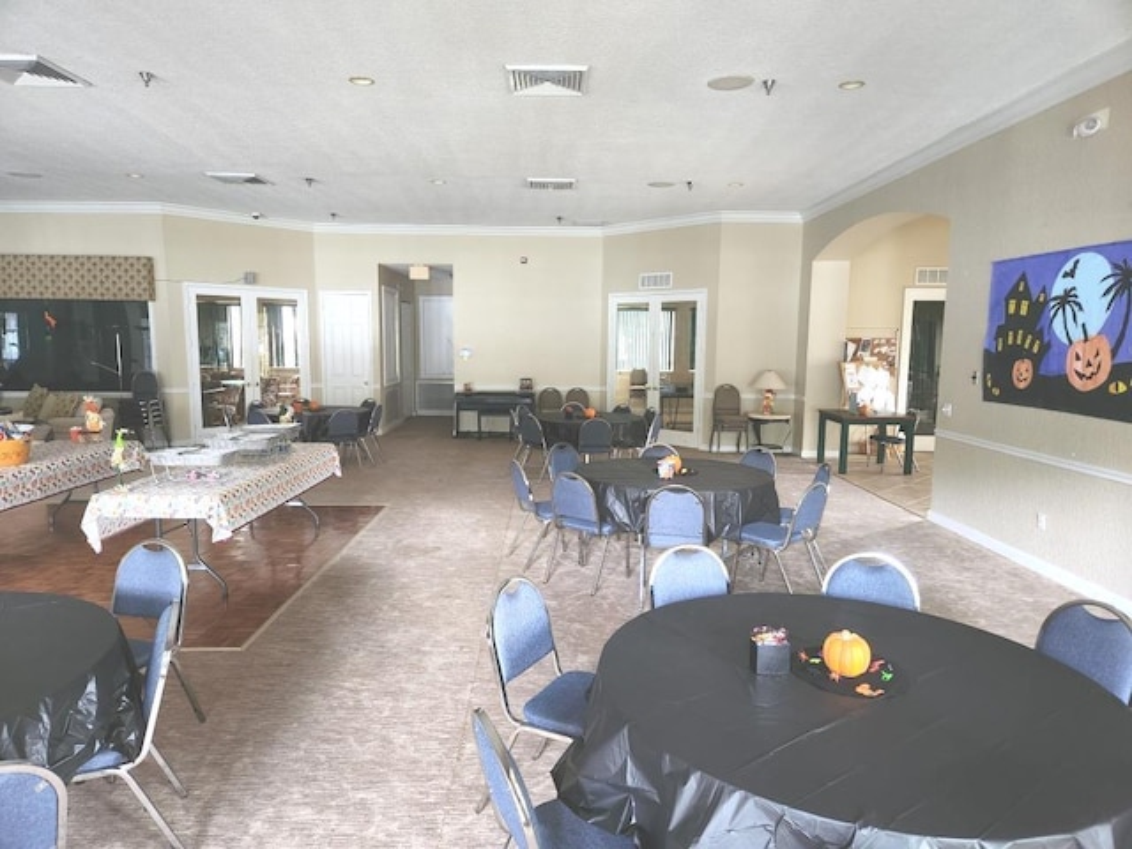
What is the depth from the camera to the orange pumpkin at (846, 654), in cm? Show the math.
Edge pixels: (821, 654), (872, 654)
Real size across the line of sight ≈ 14.5 cm
Size in the image = 872 − 821 = 51 px
Focal length ≈ 710 px
Distance from the camera = focal length × real size / size in the image = 710 × 14.5 / 51 = 201.9 cm
